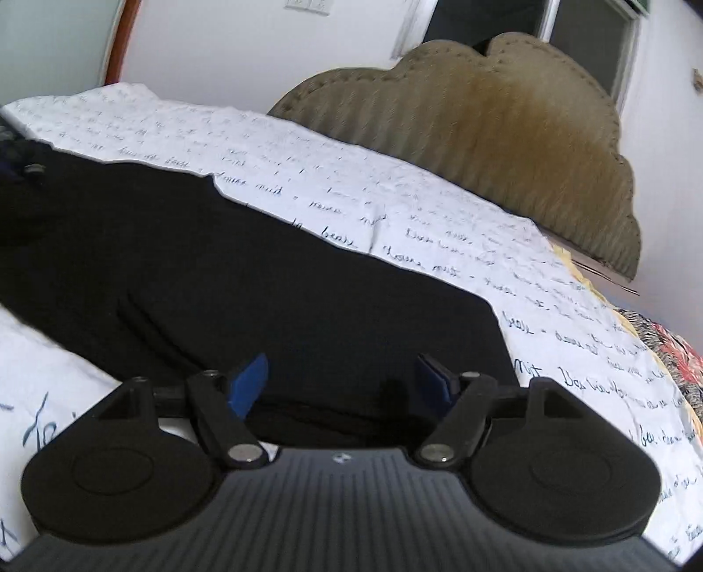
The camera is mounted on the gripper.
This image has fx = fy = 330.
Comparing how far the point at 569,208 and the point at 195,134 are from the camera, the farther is the point at 569,208.
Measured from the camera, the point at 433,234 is 42.0 cm away.
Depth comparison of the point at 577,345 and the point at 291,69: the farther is the point at 291,69.
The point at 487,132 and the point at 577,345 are 106.8 cm apart.
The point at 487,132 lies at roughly 108.9 cm from the camera.
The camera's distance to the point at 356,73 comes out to 99.4 cm.
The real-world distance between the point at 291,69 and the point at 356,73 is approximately 24.7 cm.
